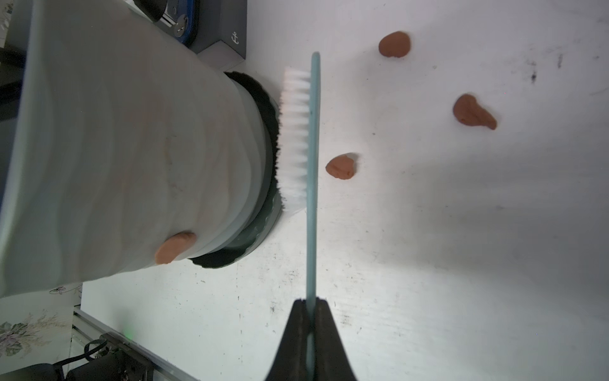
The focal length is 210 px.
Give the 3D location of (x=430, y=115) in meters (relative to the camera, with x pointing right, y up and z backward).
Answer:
(0.098, 0.054, -0.165)

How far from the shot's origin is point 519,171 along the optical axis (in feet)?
0.451

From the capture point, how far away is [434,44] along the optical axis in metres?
0.168

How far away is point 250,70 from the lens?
0.267 metres

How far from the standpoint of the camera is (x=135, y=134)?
4.89 inches

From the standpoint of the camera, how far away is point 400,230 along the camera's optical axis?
0.169 metres

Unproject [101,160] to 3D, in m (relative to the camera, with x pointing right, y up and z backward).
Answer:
(-0.107, 0.014, -0.112)

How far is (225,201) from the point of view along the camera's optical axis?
0.187m

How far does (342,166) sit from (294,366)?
15.1 cm

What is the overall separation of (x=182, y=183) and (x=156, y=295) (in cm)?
28.9

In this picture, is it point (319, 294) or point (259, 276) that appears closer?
point (319, 294)

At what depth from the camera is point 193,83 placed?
16.0cm

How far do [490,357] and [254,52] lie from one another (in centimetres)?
34.3

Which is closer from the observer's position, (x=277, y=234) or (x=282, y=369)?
(x=282, y=369)

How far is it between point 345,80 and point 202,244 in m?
0.193

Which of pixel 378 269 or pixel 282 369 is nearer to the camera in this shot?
pixel 282 369

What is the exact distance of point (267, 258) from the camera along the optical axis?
0.233 meters
